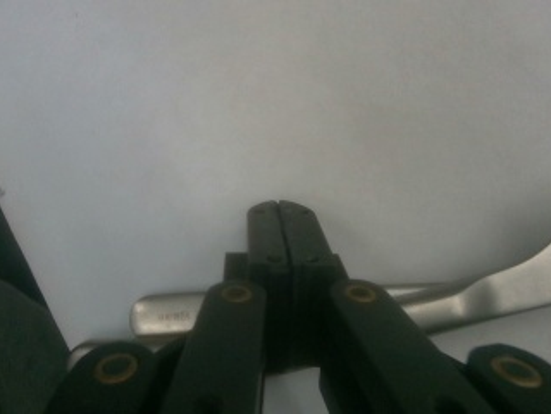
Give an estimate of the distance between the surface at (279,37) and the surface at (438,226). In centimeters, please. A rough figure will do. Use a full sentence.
In the real scene, the surface at (279,37) and the surface at (438,226) are separated by 8 centimeters, point to point.
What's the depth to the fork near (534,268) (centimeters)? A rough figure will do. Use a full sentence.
Measured from the camera, the fork near (534,268) is 11 centimeters away.
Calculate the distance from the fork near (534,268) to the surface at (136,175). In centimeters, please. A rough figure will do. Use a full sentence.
The 3D distance between the fork near (534,268) and the surface at (136,175) comes to 12 centimeters.
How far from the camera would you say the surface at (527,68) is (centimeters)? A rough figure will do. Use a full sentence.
Looking through the camera, the surface at (527,68) is about 12 centimeters away.
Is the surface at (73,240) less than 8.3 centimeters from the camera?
No.
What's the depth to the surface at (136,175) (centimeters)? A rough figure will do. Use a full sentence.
From the look of it, the surface at (136,175) is 11 centimeters from the camera.
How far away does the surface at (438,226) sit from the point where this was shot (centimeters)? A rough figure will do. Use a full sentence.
From the viewpoint of this photo, the surface at (438,226) is 11 centimeters away.
